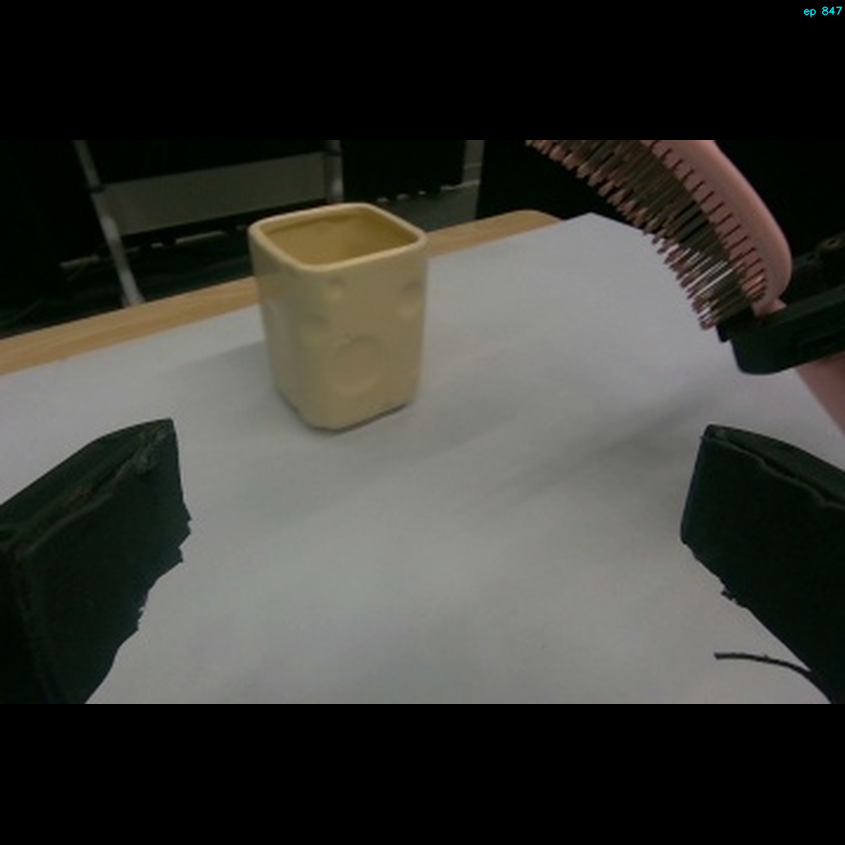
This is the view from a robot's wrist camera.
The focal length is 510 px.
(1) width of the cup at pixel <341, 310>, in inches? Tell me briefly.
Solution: The true width of the cup at pixel <341, 310> is 3.8 inches.
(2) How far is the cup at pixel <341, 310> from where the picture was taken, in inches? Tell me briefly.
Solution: The distance from the camera to the cup at pixel <341, 310> is 10.2 inches.
